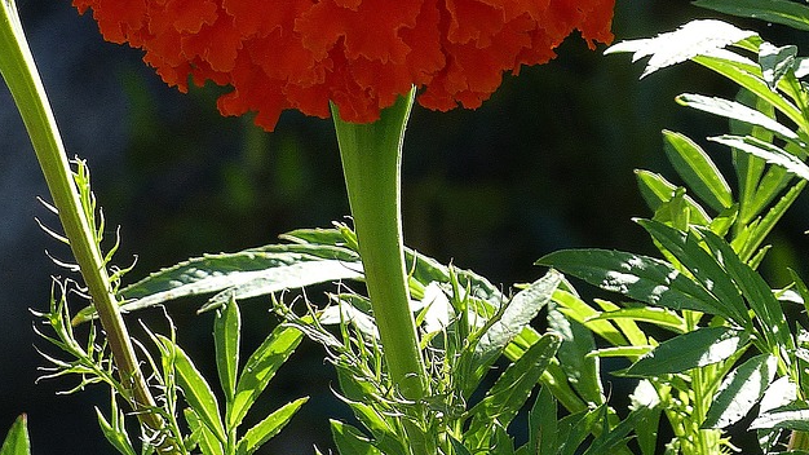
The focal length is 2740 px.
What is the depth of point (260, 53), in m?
0.360
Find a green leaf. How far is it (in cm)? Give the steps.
Location: (244, 274)
Opposite edges: (123, 294), (356, 259)
Size in the image = √((356 − 123)² + (294 − 259)²) = 236 px
Actual size ≈ 3.5 cm
Distance = focal length × actual size / size in the image = 2740 × 3.5 / 236 = 40.6 cm
